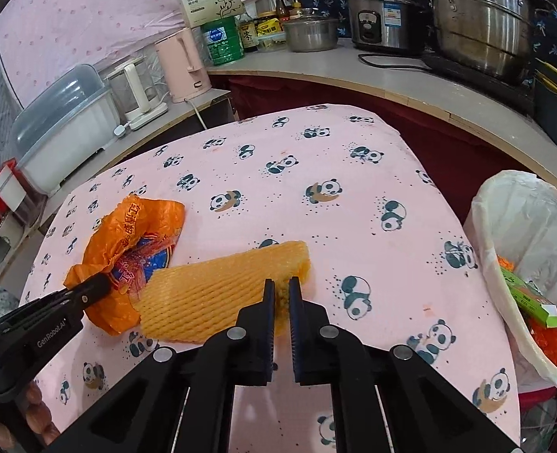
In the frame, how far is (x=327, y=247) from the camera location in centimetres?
18.7

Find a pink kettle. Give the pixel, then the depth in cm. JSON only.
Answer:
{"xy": [182, 65], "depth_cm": 57.8}

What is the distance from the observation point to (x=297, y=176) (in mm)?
248

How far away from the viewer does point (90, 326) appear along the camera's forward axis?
17.3 cm

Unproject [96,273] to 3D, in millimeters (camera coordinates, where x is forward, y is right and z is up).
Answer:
(153, -152, -39)

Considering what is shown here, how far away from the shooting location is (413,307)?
0.450 ft

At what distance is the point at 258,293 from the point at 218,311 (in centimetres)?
2.9

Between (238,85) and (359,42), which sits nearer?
(359,42)

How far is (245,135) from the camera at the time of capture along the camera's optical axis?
0.333m

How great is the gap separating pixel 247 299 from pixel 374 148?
0.216 metres

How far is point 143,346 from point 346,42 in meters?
1.052

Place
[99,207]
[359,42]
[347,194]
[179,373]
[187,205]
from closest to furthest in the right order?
[179,373], [347,194], [187,205], [99,207], [359,42]

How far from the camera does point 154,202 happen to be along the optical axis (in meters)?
0.224

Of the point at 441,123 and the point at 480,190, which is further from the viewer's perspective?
the point at 441,123

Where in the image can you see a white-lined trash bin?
(529, 215)

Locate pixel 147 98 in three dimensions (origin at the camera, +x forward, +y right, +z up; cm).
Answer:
(58.0, -40.6, 39.8)

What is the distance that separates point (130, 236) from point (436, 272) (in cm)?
25.6

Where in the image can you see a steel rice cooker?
(384, 15)

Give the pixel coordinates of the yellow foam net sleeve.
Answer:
(211, 288)

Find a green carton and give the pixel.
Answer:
(529,296)

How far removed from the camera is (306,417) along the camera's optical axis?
0.109 metres

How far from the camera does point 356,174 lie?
0.229 m
